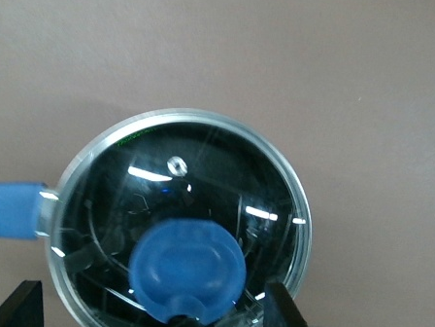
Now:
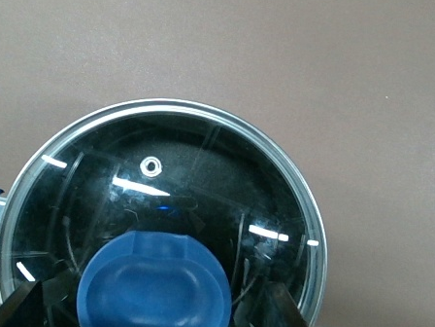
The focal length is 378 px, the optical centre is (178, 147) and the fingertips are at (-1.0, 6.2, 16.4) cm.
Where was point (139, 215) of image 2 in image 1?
[168, 203]
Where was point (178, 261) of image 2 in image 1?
[205, 241]
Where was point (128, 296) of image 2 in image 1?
[168, 268]
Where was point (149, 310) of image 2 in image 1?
[183, 278]
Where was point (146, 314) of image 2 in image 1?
[181, 281]
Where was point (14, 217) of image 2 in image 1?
[63, 207]
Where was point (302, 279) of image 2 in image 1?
[290, 251]
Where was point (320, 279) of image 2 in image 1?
[306, 251]
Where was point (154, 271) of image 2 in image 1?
[187, 249]
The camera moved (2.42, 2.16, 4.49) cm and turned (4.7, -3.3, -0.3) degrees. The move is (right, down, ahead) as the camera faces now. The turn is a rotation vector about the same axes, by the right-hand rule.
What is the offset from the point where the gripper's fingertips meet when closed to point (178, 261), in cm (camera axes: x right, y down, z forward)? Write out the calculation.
Match in image 1: (205, 241)
Lens distortion: small
With the camera's turn undone = (205, 241) rotated by (-4.7, 3.3, 0.3) degrees = (227, 276)
Disparity in x = 227 − 178 = 49 px
Pixels from centre = 227 − 178 = 49 px
Depth = (focal length × move right − pixels from centre × move ahead) ÷ disparity = (378 × 2.42 − 49 × 4.49) ÷ 49 = (914.76 − 220.01) ÷ 49 = 694.75 ÷ 49 = 14.2 cm
Right of the camera = (x − centre x) × depth ÷ focal length = (178 − 178) × 14.2 ÷ 378 = 0.0 cm
Down from the camera = (y − centre y) × depth ÷ focal length = (261 − 147) × 14.2 ÷ 378 = 4.3 cm
From the fingertips = (right, down, depth) − fingertips = (0.0, 4.3, 14.2) − (-1.0, 6.2, 16.4) = (1.0, -1.9, -2.2) cm
If I closed now, would that point be between the fingertips? no
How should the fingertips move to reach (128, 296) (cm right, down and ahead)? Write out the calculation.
Match in image 1: (168, 268)
Lens distortion: small
With the camera's turn undone = (168, 268) rotated by (-4.7, 3.3, 0.3) degrees = (189, 303)
Disparity in x = 189 − 128 = 61 px
Pixels from centre = 189 − 178 = 11 px
Depth = (focal length × move right − pixels from centre × move ahead) ÷ disparity = (378 × 2.42 − 11 × 4.49) ÷ 61 = (914.76 − 49.39) ÷ 61 = 865.37 ÷ 61 = 14.2 cm
Right of the camera = (x − centre x) × depth ÷ focal length = (128 − 178) × 14.2 ÷ 378 = -1.9 cm
Down from the camera = (y − centre y) × depth ÷ focal length = (296 − 147) × 14.2 ÷ 378 = 5.6 cm
From the fingertips = (right, down, depth) − fingertips = (-1.9, 5.6, 14.2) − (-1.0, 6.2, 16.4) = (-0.9, -0.6, -2.2) cm
If I closed now, would that point be between the fingertips? yes
